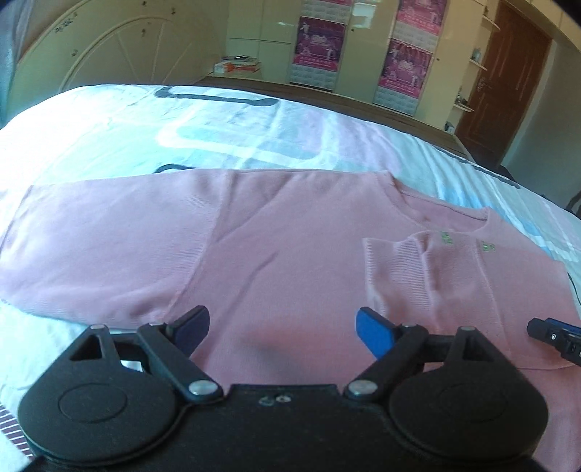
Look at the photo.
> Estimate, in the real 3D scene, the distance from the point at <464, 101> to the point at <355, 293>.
Around 300.9 centimetres, point to point.
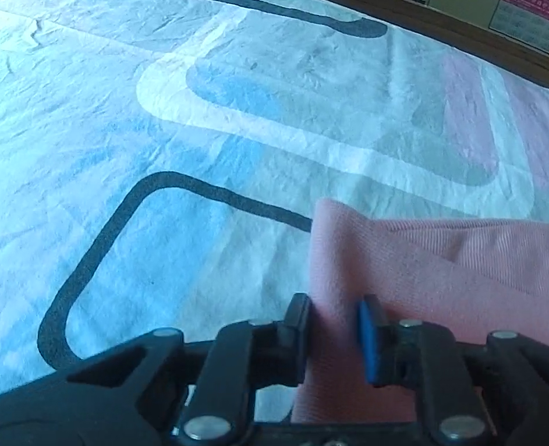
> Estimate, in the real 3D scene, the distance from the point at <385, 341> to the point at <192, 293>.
Around 8.4 centimetres, point to point.
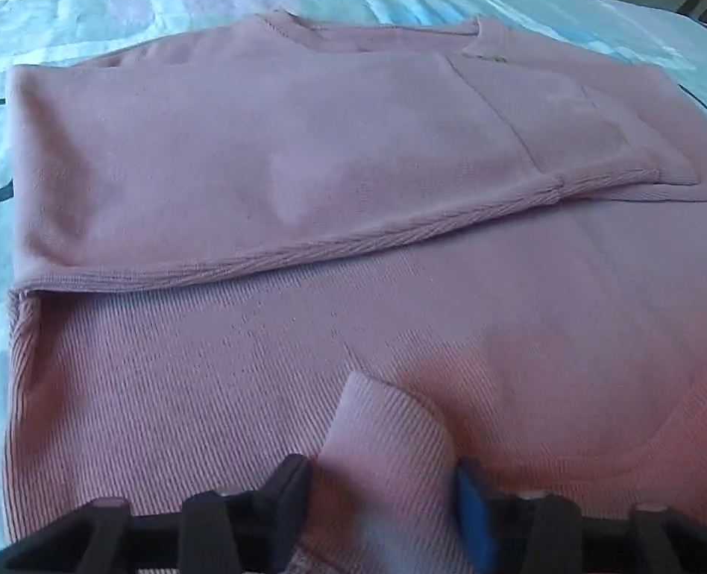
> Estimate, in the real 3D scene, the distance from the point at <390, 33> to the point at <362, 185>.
Around 20.0 centimetres, point to point.
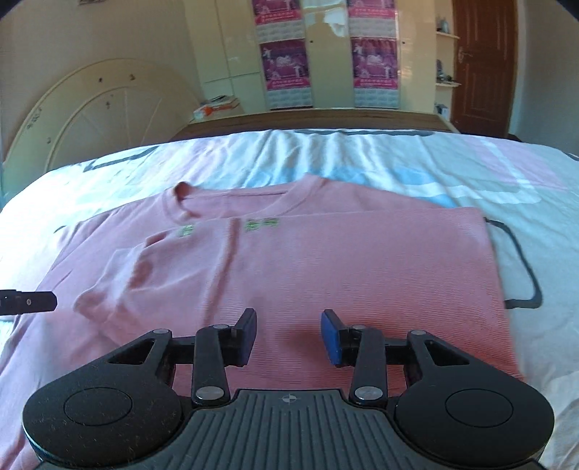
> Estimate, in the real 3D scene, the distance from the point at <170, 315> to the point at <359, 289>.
Around 13.9 centimetres, point to point.
